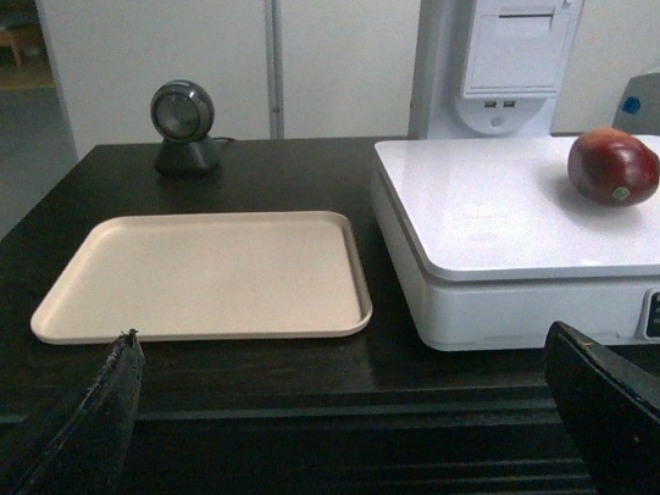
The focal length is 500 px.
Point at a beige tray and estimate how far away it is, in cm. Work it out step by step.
Pixel: (234, 274)
Edge pixels: (56, 280), (362, 273)
Apparent size = √((362 - 56)² + (280 - 273)²) = 306 px
Real size ≈ 30.5 cm
Distance from the camera = focal length × real size / apparent size = 500 × 30.5 / 306 = 49.8 cm
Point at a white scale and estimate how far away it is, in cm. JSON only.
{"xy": [473, 284], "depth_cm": 36.0}
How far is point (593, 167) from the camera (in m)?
0.409
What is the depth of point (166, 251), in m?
0.554
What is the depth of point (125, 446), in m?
0.093
